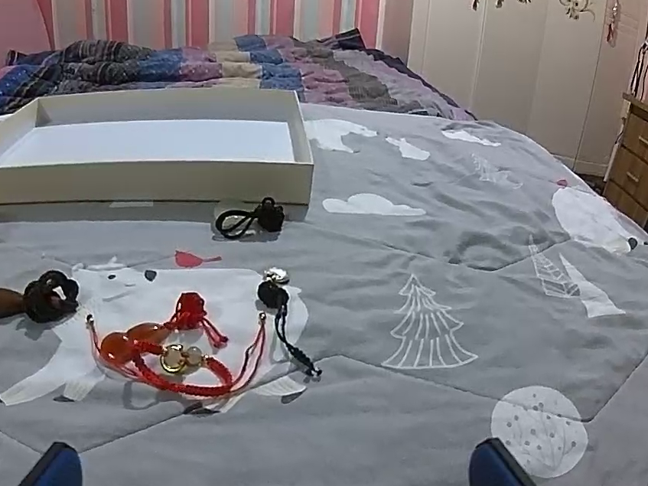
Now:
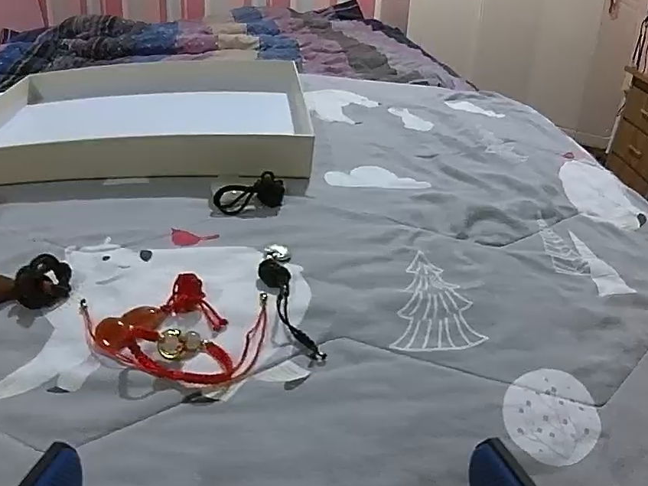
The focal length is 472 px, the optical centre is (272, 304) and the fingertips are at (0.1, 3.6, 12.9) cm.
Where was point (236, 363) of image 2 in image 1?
[235, 378]
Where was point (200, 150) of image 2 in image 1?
[203, 175]
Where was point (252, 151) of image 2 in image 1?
[253, 178]
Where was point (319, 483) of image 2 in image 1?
out of view
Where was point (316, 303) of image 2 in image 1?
[313, 323]
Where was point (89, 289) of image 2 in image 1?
[96, 305]
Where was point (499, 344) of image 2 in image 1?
[488, 362]
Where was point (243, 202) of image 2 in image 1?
[244, 226]
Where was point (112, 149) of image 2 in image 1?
[117, 172]
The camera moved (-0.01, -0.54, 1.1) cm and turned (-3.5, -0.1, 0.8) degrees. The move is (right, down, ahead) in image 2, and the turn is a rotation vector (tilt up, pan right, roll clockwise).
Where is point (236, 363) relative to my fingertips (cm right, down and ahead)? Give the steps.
Match in image 1: (235, 378)
Lens distortion: small
Without the rotation = (235, 378) rotated by (3.5, 0.1, -0.8) degrees = (237, 349)
Parallax in y = 349 - 363 = -14 px
Pixels from centre = 349 - 304 = 45 px
Depth = (focal length * move down - pixels from centre * move ahead) / parallax = (472 * (-0.54) - 45 * 1.1) / (-14) = (-254.88 - 49.5) / (-14) = -304.38 / (-14) = 21.7 cm
Right of the camera = (x - centre x) * depth / focal length = (236 - 272) * 21.7 / 472 = -1.7 cm
Down from the camera = (y - centre y) * depth / focal length = (363 - 304) * 21.7 / 472 = 2.7 cm
Offset = (right, down, depth) - fingertips = (-1.7, 2.7, 21.7) - (0.1, 3.6, 12.9) = (-1.8, -0.9, 8.8) cm
Between the fingers? no
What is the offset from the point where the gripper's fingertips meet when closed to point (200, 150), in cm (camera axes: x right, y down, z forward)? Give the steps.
Match in image 1: (203, 175)
Lens distortion: small
Without the rotation = (203, 175) rotated by (3.5, 0.1, -0.8) degrees = (201, 144)
Parallax in y = 144 - 150 = -6 px, too small to triangulate
Depth ≈ 32.1 cm
Right of the camera ≈ -5.1 cm
Down from the camera ≈ -11.0 cm
Offset = (right, down, depth) - fingertips = (-5.1, -11.0, 32.1) - (0.1, 3.6, 12.9) = (-5.2, -14.6, 19.2) cm
Between the fingers? no
